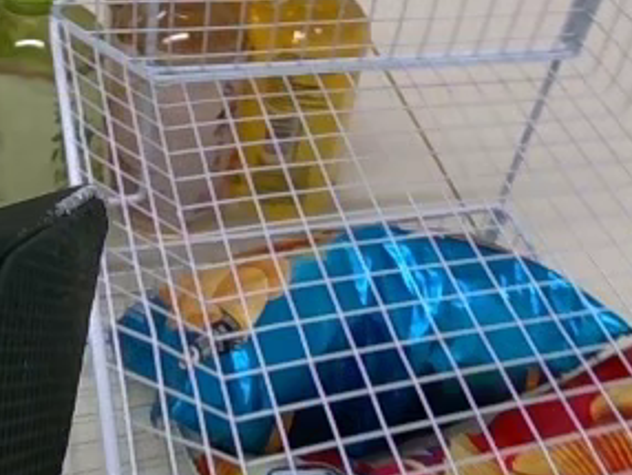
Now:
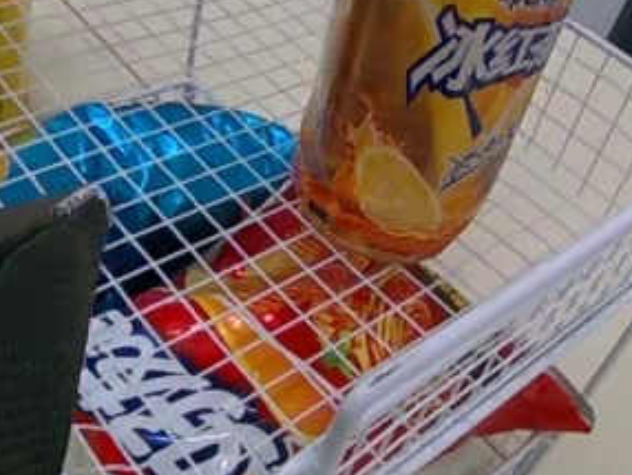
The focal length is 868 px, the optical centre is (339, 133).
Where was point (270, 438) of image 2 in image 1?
out of view
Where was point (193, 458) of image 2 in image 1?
out of view
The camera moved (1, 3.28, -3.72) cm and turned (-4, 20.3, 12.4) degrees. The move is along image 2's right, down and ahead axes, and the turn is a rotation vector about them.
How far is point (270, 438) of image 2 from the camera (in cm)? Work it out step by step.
Same point in image 1: out of view, so can't triangulate
Estimated depth ~ 26.5 cm
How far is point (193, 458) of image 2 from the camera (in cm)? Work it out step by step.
Same point in image 1: out of view, so can't triangulate
Estimated depth ~ 25.8 cm
